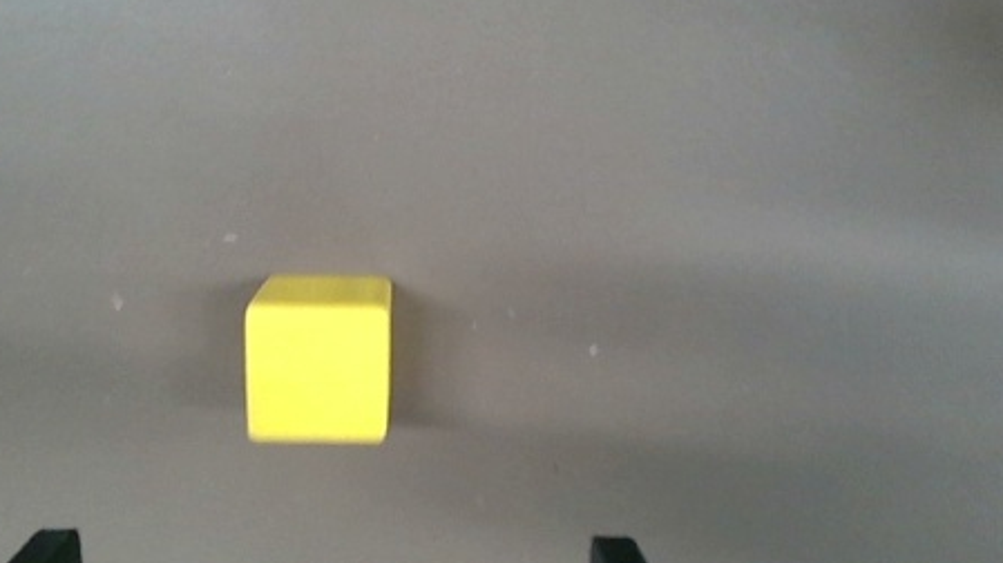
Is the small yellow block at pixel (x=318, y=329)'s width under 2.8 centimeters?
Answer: no
